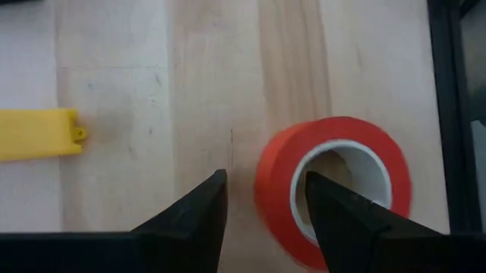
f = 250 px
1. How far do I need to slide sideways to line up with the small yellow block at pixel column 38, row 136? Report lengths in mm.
87 mm to the left
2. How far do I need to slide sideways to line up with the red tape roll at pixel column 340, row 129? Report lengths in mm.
28 mm to the right
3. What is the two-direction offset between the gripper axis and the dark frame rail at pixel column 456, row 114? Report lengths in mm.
109 mm to the right, then 22 mm up
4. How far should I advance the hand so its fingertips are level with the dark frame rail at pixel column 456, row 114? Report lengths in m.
0.039 m
